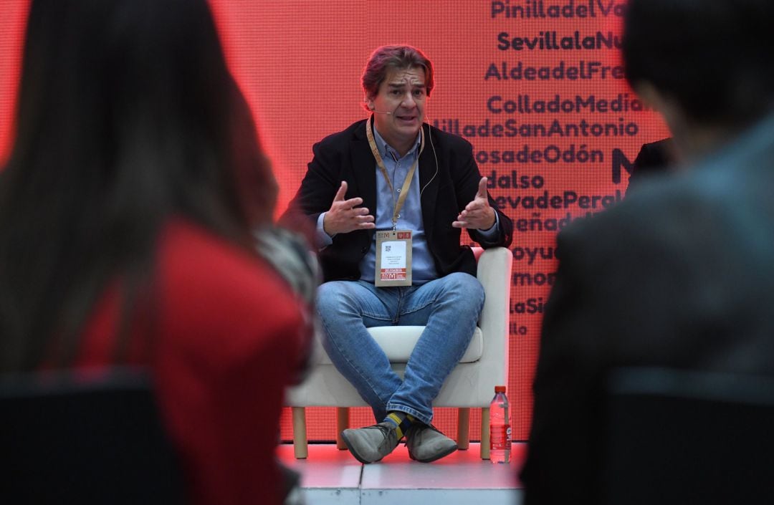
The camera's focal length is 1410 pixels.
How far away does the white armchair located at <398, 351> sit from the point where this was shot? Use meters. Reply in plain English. Judging by eye, the white armchair located at <398, 351> is 4.27 metres from the camera.
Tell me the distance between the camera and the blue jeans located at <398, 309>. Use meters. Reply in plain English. The distance between the lens and the blue jeans located at <398, 309> is 4.37 metres.
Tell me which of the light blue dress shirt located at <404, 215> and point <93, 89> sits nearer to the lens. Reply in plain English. Comparing how far the light blue dress shirt located at <404, 215> and point <93, 89> are from the camera, the nearer is point <93, 89>.
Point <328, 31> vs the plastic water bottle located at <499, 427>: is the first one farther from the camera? yes
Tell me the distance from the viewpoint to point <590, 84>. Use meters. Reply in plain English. The z-distance from the camera to point <590, 84> is 5.27 metres.
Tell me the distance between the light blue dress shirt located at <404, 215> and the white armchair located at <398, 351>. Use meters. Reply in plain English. The segment joining the light blue dress shirt located at <404, 215> and the white armchair located at <398, 351> has a length of 0.47 metres.
